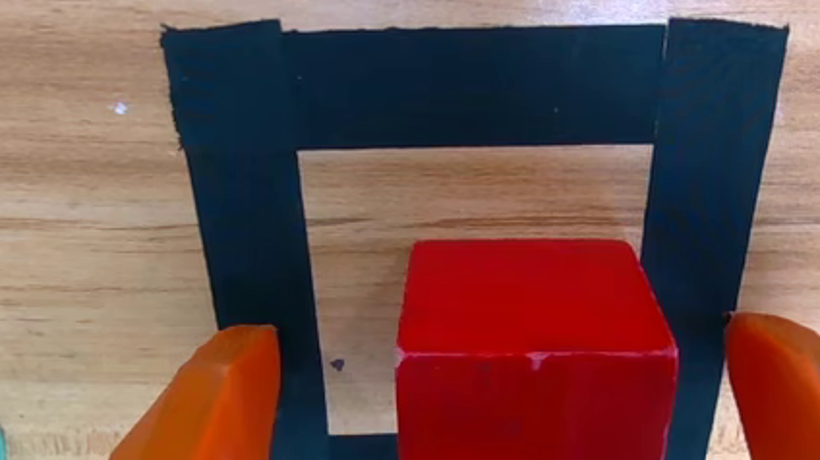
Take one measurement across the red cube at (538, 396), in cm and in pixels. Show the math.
Physical size ≈ 3.9 cm
Edges: (397, 396), (673, 396)
Size in the image = 673 - 397 = 276 px
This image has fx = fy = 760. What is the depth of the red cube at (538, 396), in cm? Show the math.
Depth = focal length * physical size / size in the image = 760 * 3.9 / 276 = 10.7 cm
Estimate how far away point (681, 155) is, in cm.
13.4
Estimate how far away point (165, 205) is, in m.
0.139
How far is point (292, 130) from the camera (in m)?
0.132
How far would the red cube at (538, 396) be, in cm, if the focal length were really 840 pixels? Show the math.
Depth = focal length * physical size / size in the image = 840 * 3.9 / 276 = 11.9 cm
